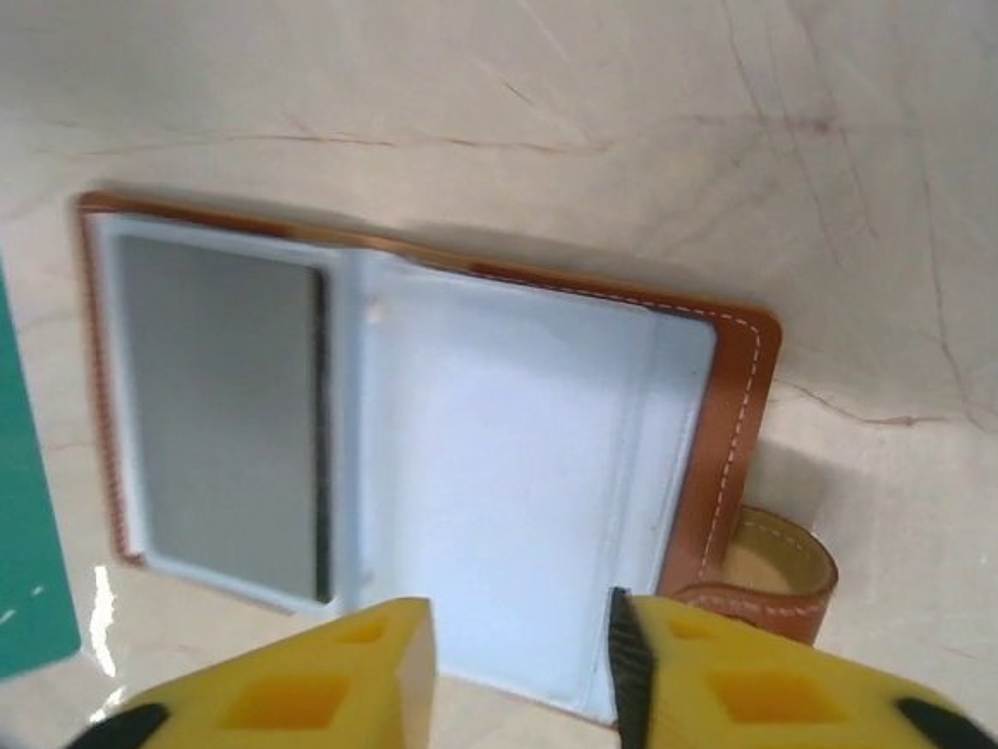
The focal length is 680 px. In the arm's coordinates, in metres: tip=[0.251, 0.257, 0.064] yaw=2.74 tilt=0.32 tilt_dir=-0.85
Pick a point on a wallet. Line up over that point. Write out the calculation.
Wallet: at (523, 461)
Spot straight below the gripper: (588, 486)
Error right in the picture ≈ -0.014 m
Error up in the picture ≈ 0.004 m
Picture right, in the arm's axes = (cos(yaw), sin(yaw)) = (cos(2.74), sin(2.74)) = (-0.920, 0.391)
Picture up, in the arm's axes = (-sin(yaw), cos(yaw)) = (-0.391, -0.920)
Move = error right × picture right + error up × picture up = -0.014 × (-0.920, 0.391) + 0.004 × (-0.391, -0.920) = (0.011, -0.009) m
New position = tip + move = (0.251, 0.257) + (0.011, -0.009) = (0.262, 0.248) m
Length of the move = √(0.011² + (-0.009)²) = 0.014 m
Lined up already (within 0.02 m)? 0.014 < 0.02, so yes
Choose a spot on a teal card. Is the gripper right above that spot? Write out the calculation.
Teal card: at (7, 478)
Spot straight below the gripper: (588, 486)
Error right in the picture ≈ -0.084 m
Error up in the picture ≈ 0.014 m
Picture right, in the arm's axes = (cos(yaw), sin(yaw)) = (cos(2.74), sin(2.74)) = (-0.920, 0.391)
Picture up, in the arm's axes = (-sin(yaw), cos(yaw)) = (-0.391, -0.920)
Move = error right × picture right + error up × picture up = -0.084 × (-0.920, 0.391) + 0.014 × (-0.391, -0.920) = (0.072, -0.046) m
New position = tip + move = (0.251, 0.257) + (0.072, -0.046) = (0.323, 0.211) m
Length of the move = √(0.072² + (-0.046)²) = 0.085 m
Lined up (within 0.02 m)? 0.085 ≥ 0.02, so no
